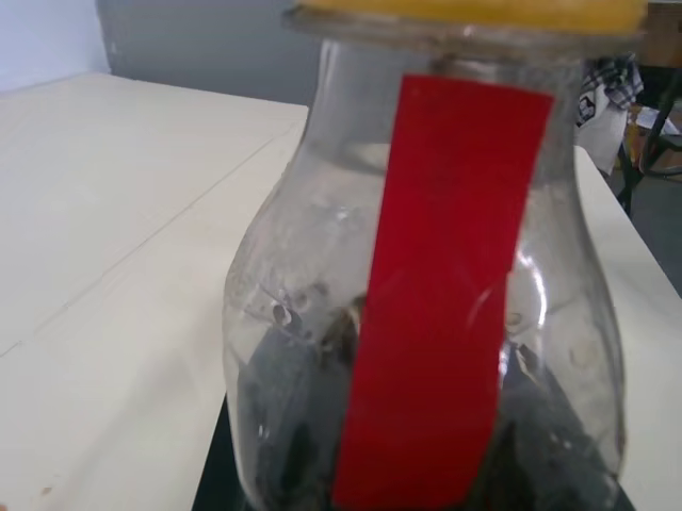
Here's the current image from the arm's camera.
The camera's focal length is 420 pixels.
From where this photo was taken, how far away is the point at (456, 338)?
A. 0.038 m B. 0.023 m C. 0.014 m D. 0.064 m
D. 0.064 m
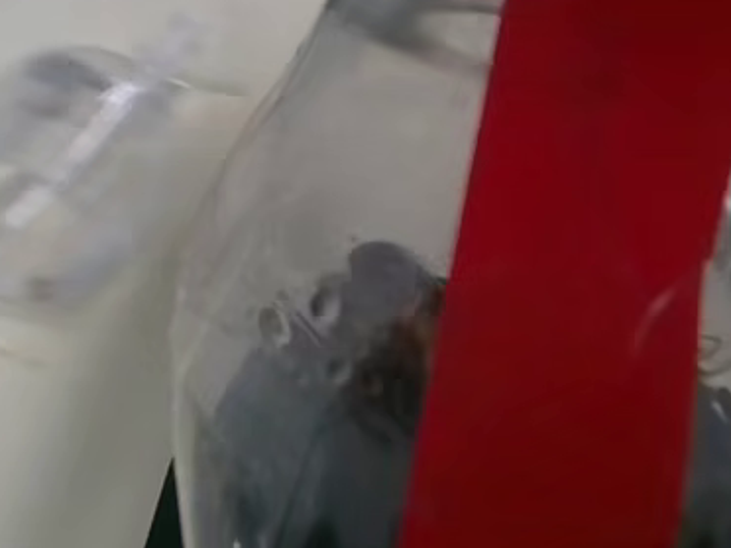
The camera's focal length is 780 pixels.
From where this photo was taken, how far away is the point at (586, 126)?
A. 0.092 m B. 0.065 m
A. 0.092 m
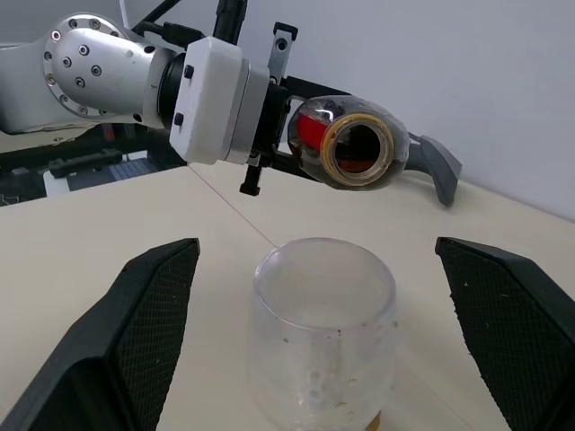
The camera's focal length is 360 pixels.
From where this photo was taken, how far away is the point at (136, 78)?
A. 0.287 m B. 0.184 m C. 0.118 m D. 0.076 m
B. 0.184 m
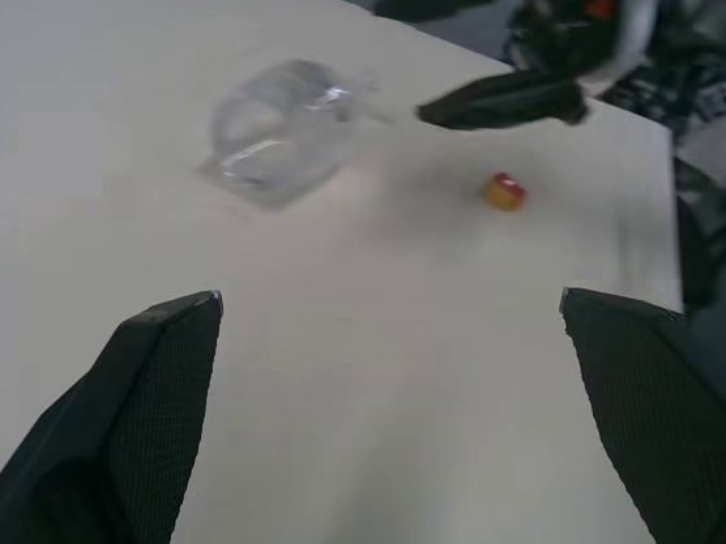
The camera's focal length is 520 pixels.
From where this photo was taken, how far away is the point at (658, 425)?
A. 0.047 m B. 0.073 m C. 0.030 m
B. 0.073 m
